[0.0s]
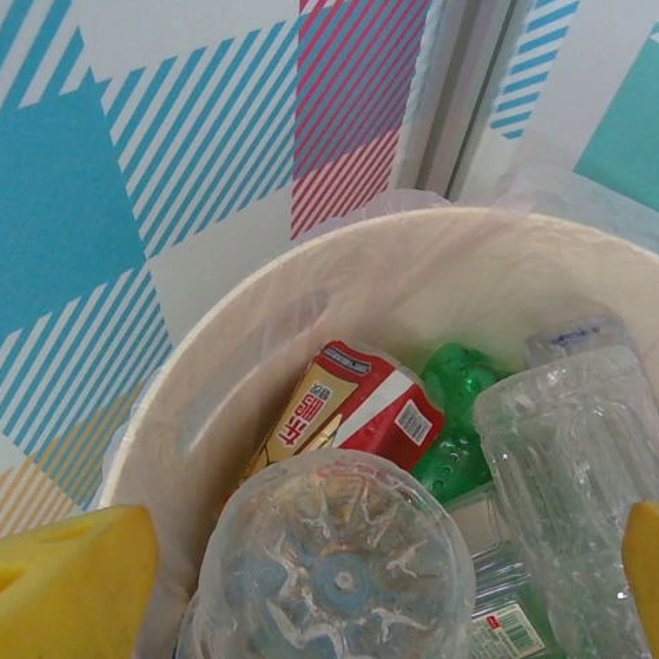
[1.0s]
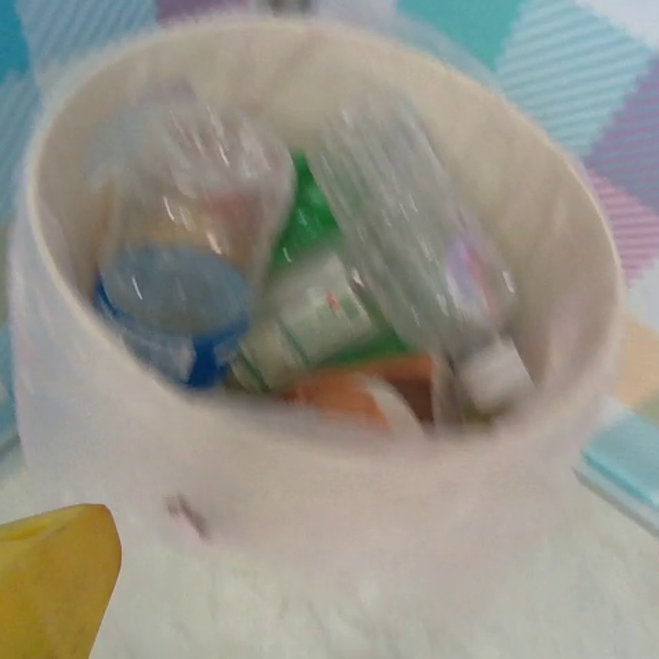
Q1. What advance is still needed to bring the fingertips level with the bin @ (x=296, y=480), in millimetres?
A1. 69 mm

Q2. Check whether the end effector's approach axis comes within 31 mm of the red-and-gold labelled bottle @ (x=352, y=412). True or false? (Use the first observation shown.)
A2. false

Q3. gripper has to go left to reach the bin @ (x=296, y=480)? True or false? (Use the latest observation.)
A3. true

